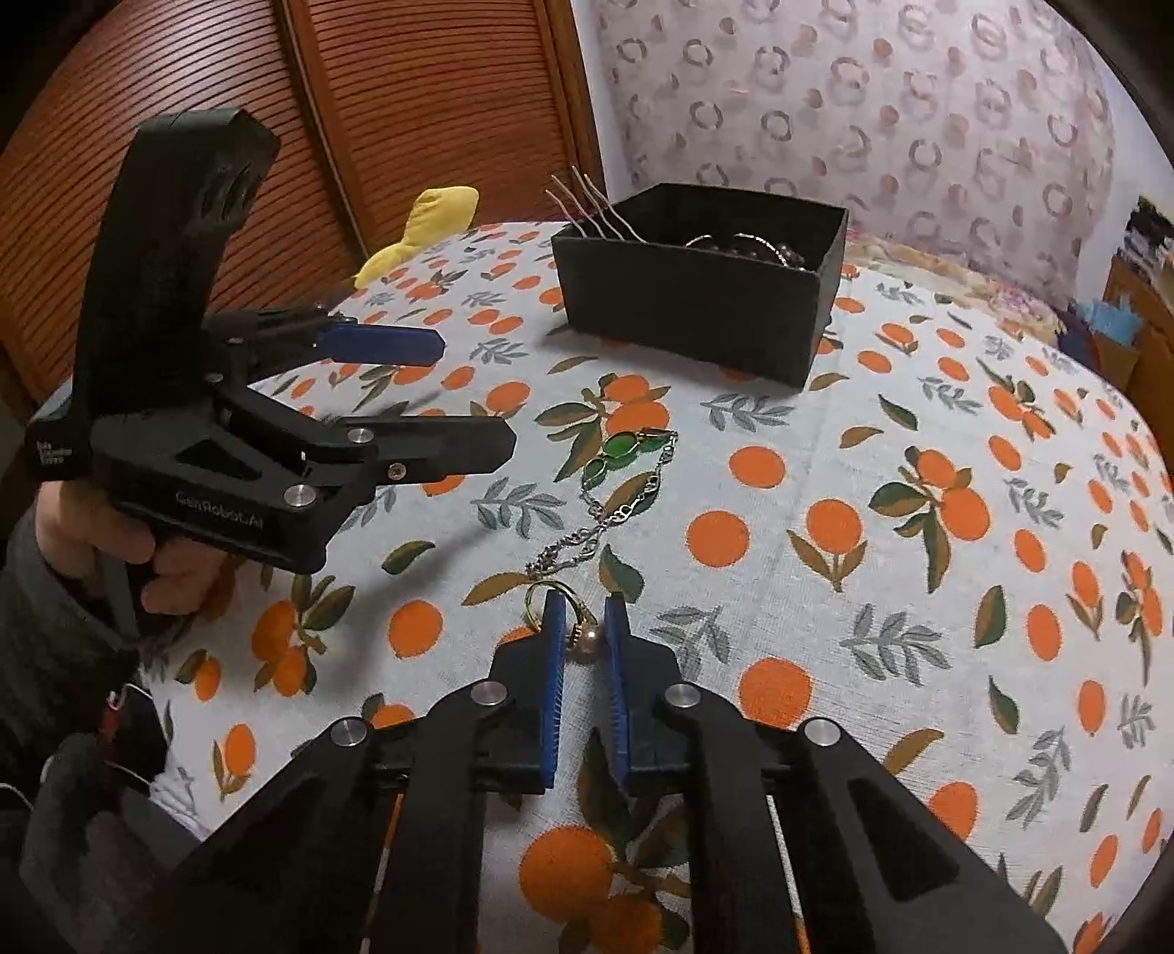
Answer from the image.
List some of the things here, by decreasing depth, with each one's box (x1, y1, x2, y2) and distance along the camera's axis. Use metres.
- yellow cloth: [355, 186, 479, 290], 0.526 m
- black box: [552, 183, 847, 388], 0.165 m

